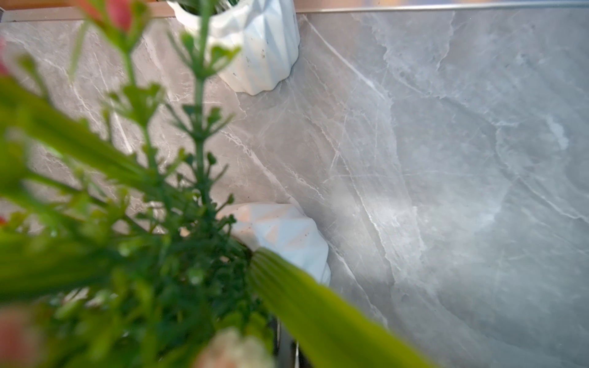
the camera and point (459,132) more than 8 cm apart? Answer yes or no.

yes

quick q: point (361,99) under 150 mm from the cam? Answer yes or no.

no

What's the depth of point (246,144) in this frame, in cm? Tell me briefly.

In this image, the depth of point (246,144) is roughly 20.7 cm.

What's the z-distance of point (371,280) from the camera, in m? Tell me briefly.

The depth of point (371,280) is 0.168 m.

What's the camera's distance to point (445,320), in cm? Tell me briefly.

The distance between the lens and point (445,320) is 15.4 cm.

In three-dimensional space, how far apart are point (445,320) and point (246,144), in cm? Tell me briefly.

From point (445,320) to point (246,144) it is 21.3 cm.

